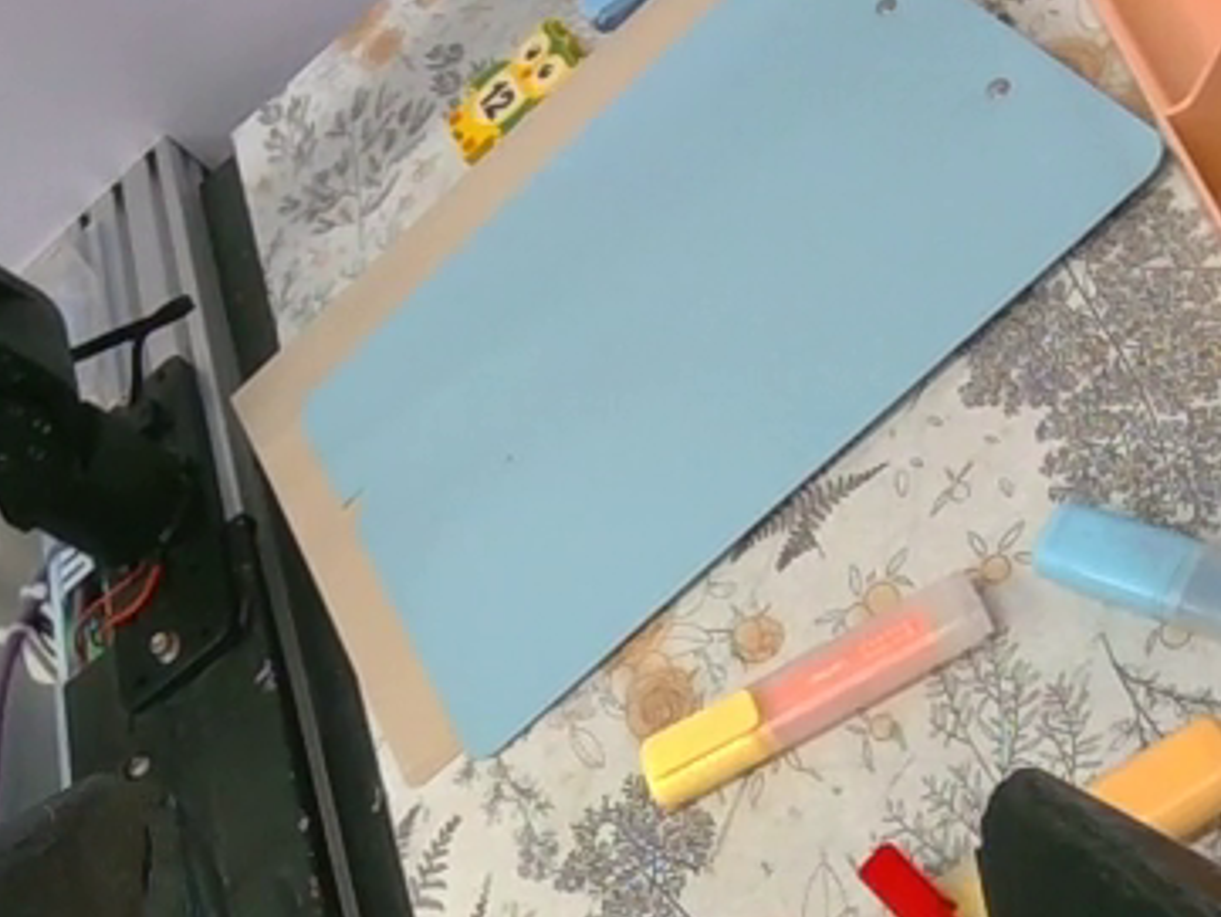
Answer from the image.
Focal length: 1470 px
I want a half-size crop that includes the thin teal plastic folder. Which half do I discard, right or left?
=> Left
What sign is the thin teal plastic folder's horizontal offset from centre if rightward counts as positive, positive or negative?
=> Positive
